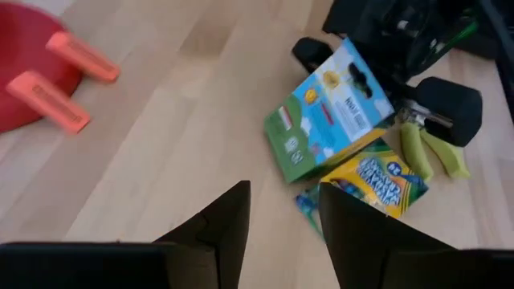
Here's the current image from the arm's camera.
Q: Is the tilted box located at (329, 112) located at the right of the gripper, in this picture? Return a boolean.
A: True
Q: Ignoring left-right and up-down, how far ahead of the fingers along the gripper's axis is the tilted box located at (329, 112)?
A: 111 mm.
